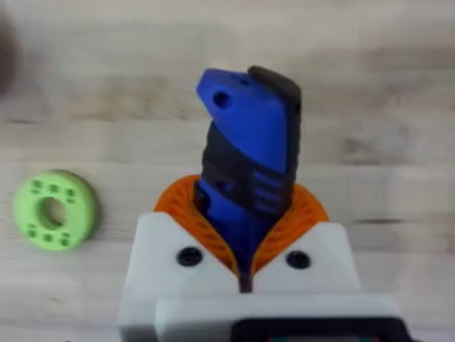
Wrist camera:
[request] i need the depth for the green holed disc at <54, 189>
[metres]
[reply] 0.383
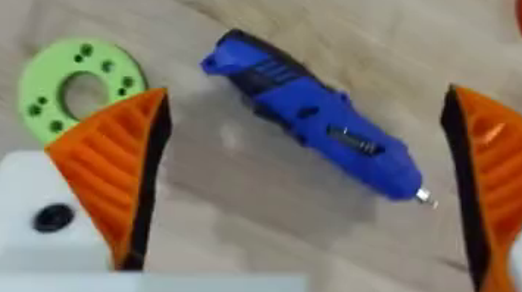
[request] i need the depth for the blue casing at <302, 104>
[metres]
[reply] 0.421
